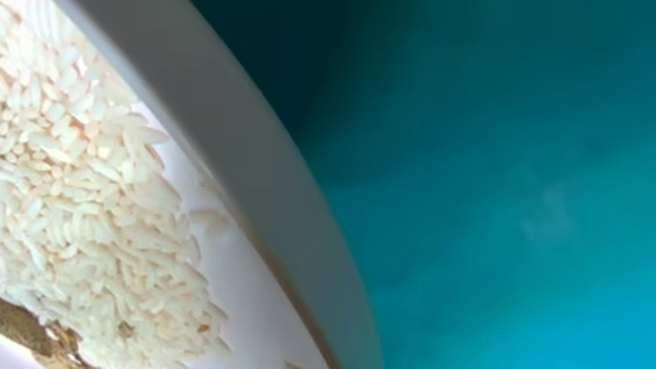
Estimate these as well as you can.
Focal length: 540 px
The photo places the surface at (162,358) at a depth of 13.7 cm.
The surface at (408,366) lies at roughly 22.5 cm from the camera.
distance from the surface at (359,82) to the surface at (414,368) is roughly 12.6 cm
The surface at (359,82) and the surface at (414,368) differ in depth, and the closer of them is the surface at (359,82).
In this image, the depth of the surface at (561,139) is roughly 15.1 cm.
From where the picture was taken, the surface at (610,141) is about 14.5 cm away.
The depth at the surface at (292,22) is 16.7 cm.
